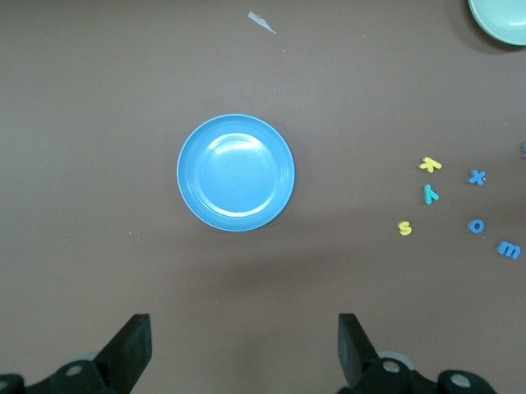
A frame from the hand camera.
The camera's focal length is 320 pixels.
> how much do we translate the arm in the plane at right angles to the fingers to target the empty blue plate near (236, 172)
Left 4.1cm / up 7.6cm.
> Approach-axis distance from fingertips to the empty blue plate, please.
Approximately 39.3cm.
